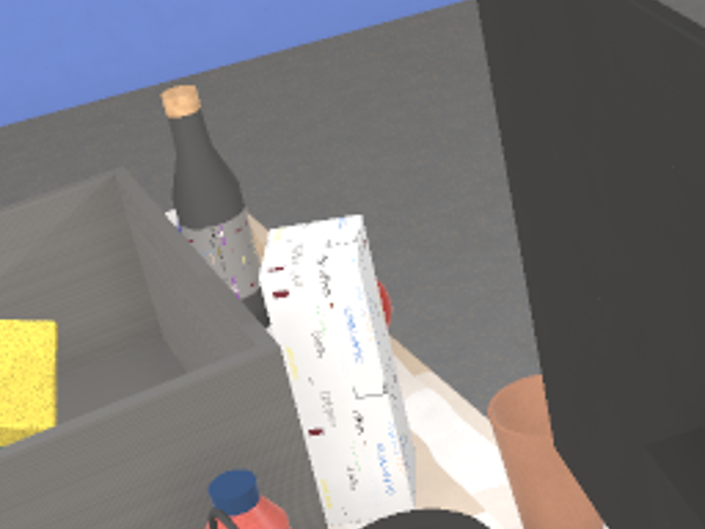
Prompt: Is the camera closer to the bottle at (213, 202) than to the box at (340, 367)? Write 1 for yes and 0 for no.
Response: 0

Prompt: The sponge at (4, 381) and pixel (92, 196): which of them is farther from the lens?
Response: pixel (92, 196)

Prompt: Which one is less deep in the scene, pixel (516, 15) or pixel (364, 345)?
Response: pixel (516, 15)

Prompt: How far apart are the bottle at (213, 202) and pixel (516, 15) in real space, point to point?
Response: 604 mm

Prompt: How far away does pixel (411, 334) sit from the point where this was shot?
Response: 2621 mm

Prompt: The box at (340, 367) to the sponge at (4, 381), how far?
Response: 268 mm

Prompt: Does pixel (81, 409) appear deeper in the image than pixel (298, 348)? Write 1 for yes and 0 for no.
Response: 1

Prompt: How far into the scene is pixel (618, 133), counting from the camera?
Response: 542 mm

